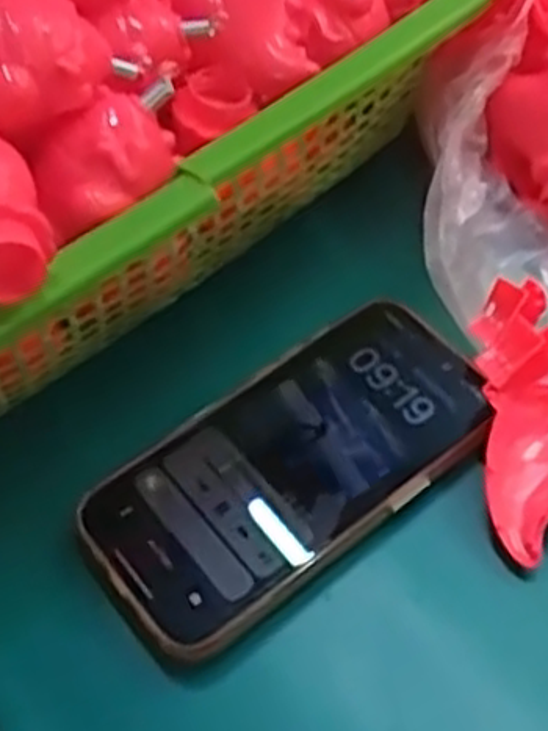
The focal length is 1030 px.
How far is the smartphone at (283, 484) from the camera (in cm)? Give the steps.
Opposite edges: (115, 604), (453, 348)
Physical span across the view ≈ 14.9 cm
Span in the image = sqrt((453 - 115)^2 + (604 - 348)^2) = 424 px
Depth = focal length * physical span / span in the image = 1030 * 14.9 / 424 = 36.2 cm
